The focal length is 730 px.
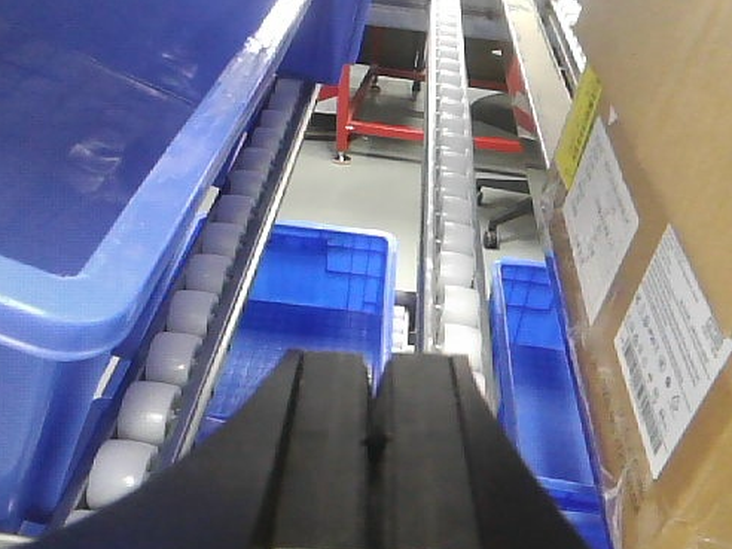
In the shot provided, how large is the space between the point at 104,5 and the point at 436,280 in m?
0.35

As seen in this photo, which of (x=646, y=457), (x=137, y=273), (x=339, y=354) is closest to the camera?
(x=339, y=354)

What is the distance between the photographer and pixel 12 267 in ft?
0.64

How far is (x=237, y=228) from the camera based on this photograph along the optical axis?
0.48m

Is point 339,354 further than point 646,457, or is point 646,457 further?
point 646,457

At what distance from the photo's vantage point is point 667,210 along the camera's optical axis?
277mm

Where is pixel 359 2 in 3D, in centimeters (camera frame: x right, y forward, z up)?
(-0.6, 60.6, 22.8)

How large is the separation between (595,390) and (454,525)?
285 mm

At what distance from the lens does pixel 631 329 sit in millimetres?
310

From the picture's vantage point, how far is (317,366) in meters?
0.11

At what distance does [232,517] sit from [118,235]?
16.2cm

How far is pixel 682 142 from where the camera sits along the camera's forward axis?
270 mm

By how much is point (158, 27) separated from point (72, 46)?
0.241 ft

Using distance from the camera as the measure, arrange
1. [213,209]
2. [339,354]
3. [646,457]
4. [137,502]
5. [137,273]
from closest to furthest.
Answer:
1. [137,502]
2. [339,354]
3. [137,273]
4. [646,457]
5. [213,209]

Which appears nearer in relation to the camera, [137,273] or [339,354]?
[339,354]

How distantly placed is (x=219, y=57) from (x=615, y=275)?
39.3 cm

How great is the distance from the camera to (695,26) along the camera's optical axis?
27.7cm

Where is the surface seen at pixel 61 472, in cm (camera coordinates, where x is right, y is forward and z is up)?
(-11.9, 29.2, -7.8)

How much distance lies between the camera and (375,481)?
88 millimetres

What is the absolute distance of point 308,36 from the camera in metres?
0.63

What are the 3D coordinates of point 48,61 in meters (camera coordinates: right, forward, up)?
(-0.251, 0.575, 0.168)

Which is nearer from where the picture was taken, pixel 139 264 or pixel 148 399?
pixel 139 264
